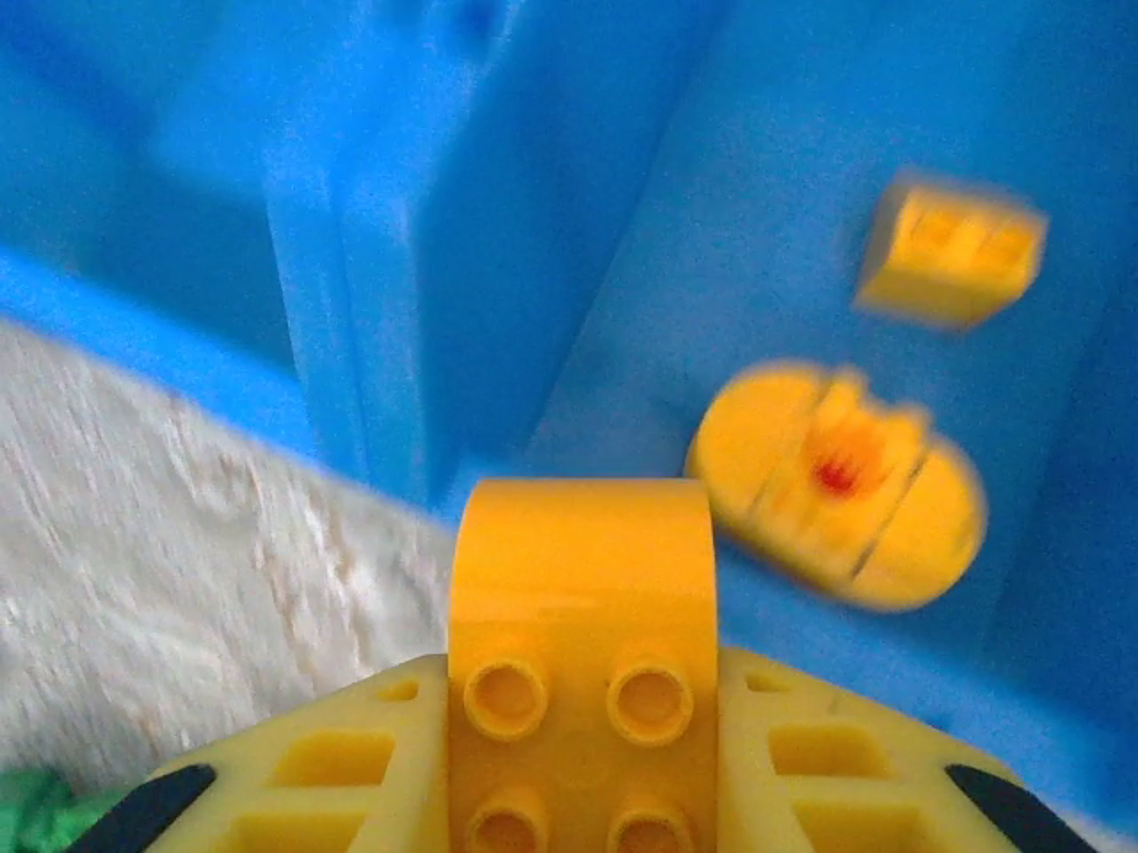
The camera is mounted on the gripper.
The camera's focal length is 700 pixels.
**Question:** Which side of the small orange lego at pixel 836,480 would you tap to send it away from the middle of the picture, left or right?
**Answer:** left

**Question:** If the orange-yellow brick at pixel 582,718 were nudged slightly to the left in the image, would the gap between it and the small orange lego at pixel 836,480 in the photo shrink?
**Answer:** no

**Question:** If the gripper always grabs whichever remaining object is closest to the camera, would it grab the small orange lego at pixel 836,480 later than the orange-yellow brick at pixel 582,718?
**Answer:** yes

